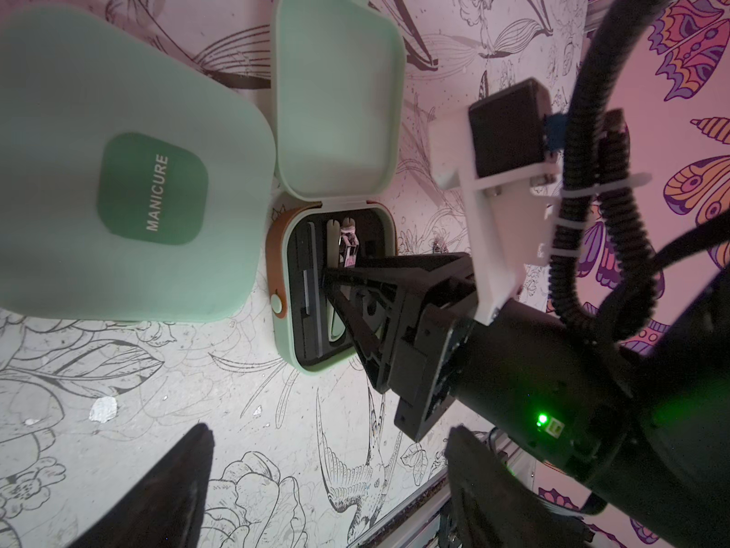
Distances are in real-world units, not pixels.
How far are point (692, 239) and point (244, 185) from each other?

17.5 cm

Which is the more distant of point (692, 239) and point (244, 185)?

point (244, 185)

please estimate depth for point (286, 496)

23.0 cm

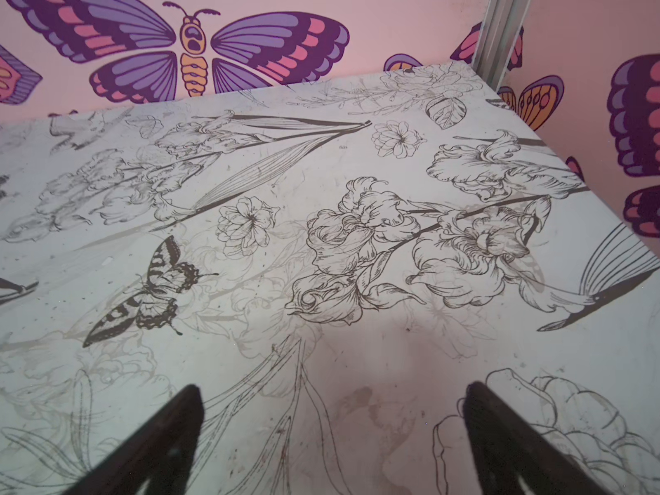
How far are point (24, 198) and point (267, 30) from each other?

32.3 cm

Which is the more distant of point (152, 65) and point (132, 182)?

point (152, 65)

please estimate depth for point (163, 294)

20.8 cm

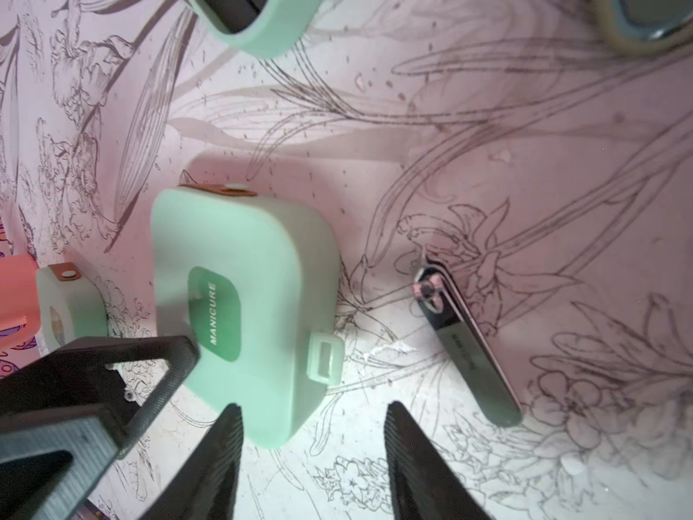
How far are point (22, 369) and point (577, 503) from each other?

23.7 cm

Which is the more distant of point (182, 154) and point (390, 288)?

point (182, 154)

please estimate depth for point (548, 200)

9.1 cm

